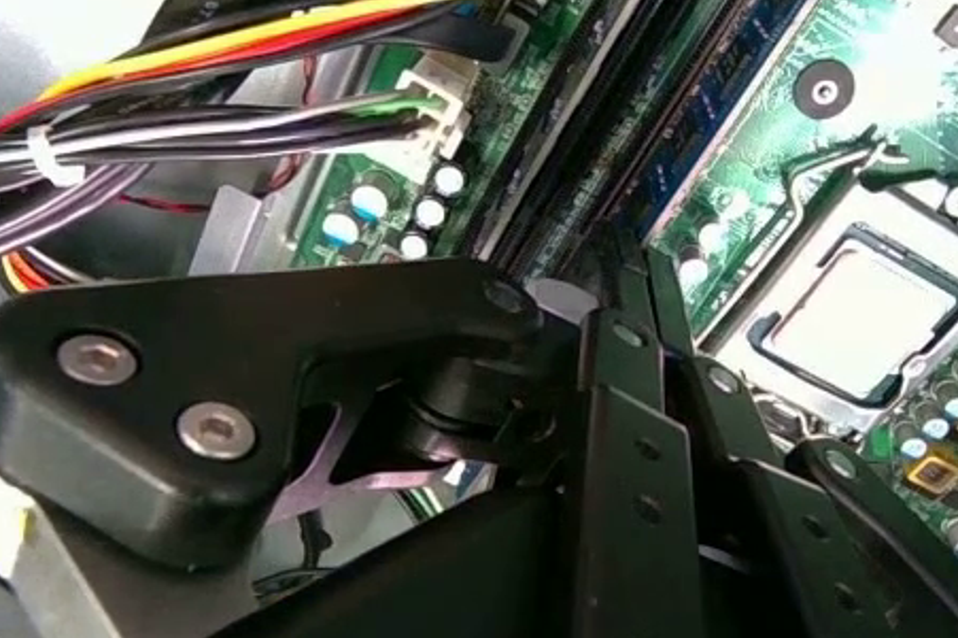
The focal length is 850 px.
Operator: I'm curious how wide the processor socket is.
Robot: 5.6 centimeters
